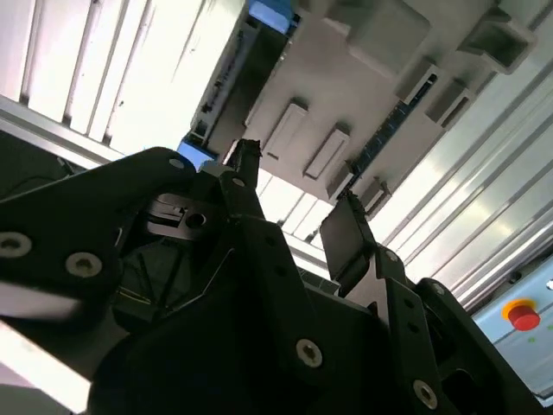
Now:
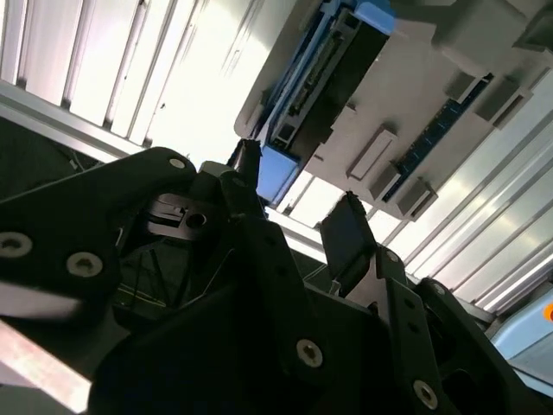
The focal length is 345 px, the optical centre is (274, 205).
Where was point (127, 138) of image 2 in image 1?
[87, 135]
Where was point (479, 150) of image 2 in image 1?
[434, 151]
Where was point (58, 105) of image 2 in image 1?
[16, 101]
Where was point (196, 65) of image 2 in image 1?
[151, 63]
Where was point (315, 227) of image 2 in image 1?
hidden
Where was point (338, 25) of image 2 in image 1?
[240, 24]
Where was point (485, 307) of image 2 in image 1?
hidden
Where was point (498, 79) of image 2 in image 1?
[446, 81]
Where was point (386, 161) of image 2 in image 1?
[342, 160]
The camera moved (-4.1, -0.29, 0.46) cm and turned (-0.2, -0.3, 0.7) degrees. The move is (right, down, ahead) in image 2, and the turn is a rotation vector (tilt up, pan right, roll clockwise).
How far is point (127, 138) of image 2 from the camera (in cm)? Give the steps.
Same point in image 1: (87, 135)
Lens distortion: small
With the camera's turn undone = (87, 135) rotated by (0.2, 0.3, -0.7) degrees = (88, 136)
Parallax in x = 88 − 127 = -39 px
Pixels from centre = 88 − 274 = -186 px
Depth = (focal length × move right − pixels from centre × move ahead) / parallax = (345 × (-4.1) − (-186) × 0.46) / (-39) = (-1414.5 − (-85.56)) / (-39) = -1328.94 / (-39) = 34.1 cm
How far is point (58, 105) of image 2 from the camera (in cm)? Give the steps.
Same point in image 1: (16, 101)
Lens distortion: small
With the camera's turn undone = (16, 101) rotated by (0.2, 0.3, -0.7) degrees = (17, 103)
Parallax in x = 17 − 58 = -41 px
Pixels from centre = 17 − 274 = -257 px
Depth = (focal length × move right − pixels from centre × move ahead) / parallax = (345 × (-4.1) − (-257) × 0.46) / (-41) = (-1414.5 − (-118.22)) / (-41) = -1296.28 / (-41) = 31.6 cm
